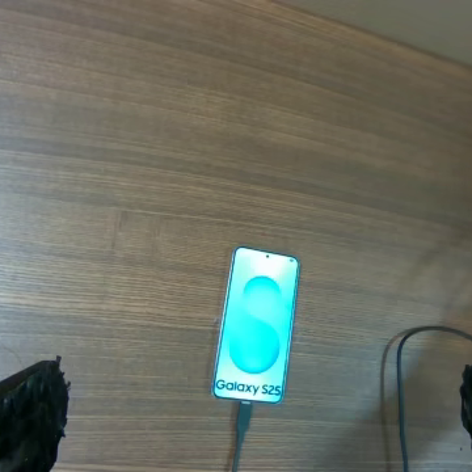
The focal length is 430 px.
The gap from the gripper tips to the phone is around 33 cm.
